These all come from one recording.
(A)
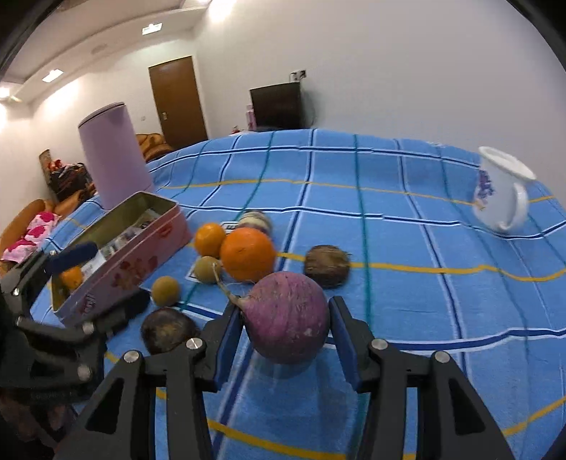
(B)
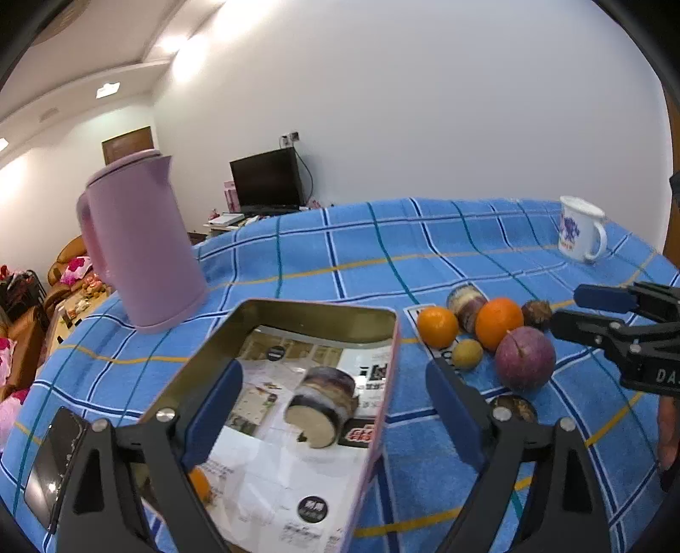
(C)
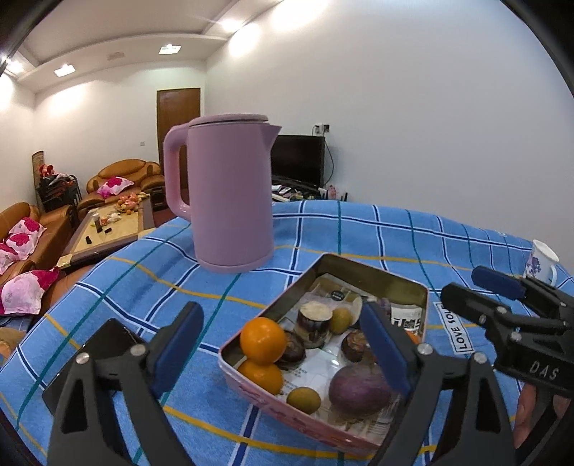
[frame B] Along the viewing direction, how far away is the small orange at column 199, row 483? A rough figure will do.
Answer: 5 in
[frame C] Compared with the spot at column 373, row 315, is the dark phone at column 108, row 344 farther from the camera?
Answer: yes
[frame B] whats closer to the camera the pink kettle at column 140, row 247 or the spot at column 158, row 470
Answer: the spot at column 158, row 470
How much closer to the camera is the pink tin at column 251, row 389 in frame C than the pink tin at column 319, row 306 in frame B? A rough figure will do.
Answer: 3 in
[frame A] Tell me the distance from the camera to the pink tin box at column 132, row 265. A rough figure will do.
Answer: 7 in
